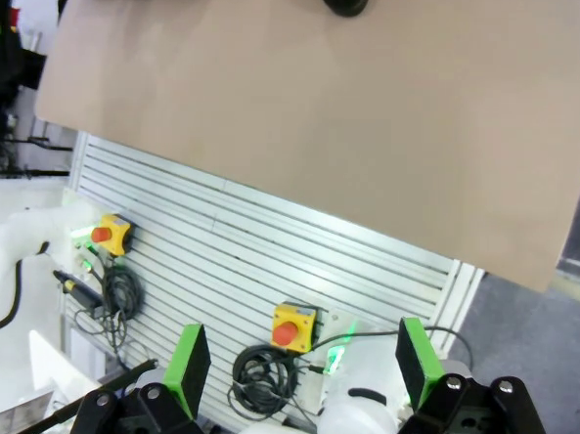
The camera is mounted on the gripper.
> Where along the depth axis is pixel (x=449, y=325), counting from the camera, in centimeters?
About 58.9 cm.
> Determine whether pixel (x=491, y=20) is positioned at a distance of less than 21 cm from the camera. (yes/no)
No.
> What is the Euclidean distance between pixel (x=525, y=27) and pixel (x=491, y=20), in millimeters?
They're about 55 mm apart.
